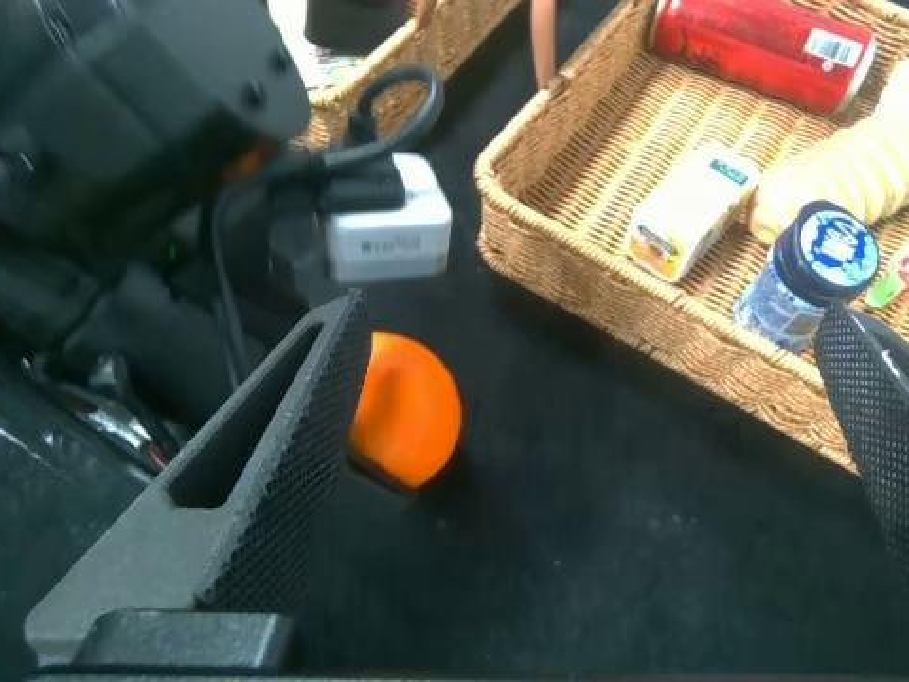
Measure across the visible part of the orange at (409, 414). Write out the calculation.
True span ≈ 6.2 cm
Edge pixels: (394, 483), (425, 346)
Span in pixels = √((425 − 394)² + (483 − 346)²) = 140 px
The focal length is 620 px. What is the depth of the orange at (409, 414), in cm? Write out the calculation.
Distance from the camera = focal length × true span / span in pixels = 620 × 6.2 / 140 = 27.5 cm
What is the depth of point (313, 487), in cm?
9.9
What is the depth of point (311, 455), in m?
0.10
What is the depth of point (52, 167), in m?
0.14
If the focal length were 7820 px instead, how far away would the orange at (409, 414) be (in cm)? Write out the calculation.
Distance from the camera = focal length × true span / span in pixels = 7820 × 6.2 / 140 = 346.3 cm
